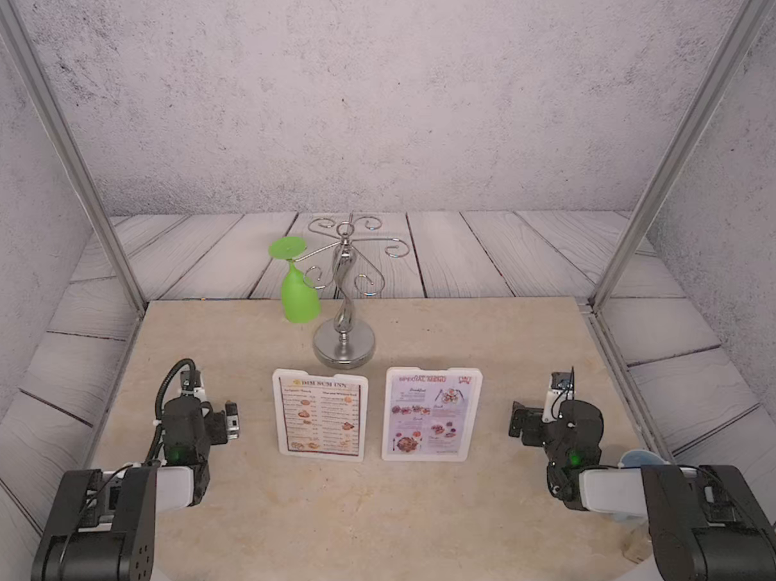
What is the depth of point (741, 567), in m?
0.446
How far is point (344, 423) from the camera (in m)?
0.891
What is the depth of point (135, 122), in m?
0.924
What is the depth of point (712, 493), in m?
0.524
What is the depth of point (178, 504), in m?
0.651
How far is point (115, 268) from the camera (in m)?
1.148
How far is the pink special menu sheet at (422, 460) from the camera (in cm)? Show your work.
Edge pixels: (381, 460), (464, 461)
Physical size ≈ 16.2 cm
Size in pixels = √((464 - 381)² + (461 - 460)²) = 83 px
Focal length ≈ 480 px
Depth = focal length × physical size / size in pixels = 480 × 16.2 / 83 = 93.7 cm
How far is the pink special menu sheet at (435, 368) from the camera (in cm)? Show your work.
Edge pixels: (387, 366), (483, 370)
Physical size ≈ 16.7 cm
Size in pixels = √((483 - 387)² + (370 - 366)²) = 96 px
Depth = focal length × physical size / size in pixels = 480 × 16.7 / 96 = 83.5 cm
